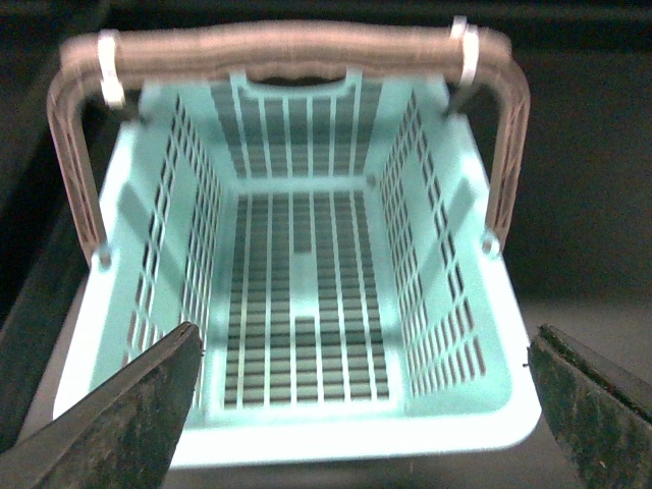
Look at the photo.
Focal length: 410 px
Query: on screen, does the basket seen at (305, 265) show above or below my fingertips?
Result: above
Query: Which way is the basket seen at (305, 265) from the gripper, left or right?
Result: left
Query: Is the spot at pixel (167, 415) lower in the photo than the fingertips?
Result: yes
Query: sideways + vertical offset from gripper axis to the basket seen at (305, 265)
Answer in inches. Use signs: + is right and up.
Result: [-1.3, -7.4]
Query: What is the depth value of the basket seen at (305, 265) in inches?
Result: 19.1
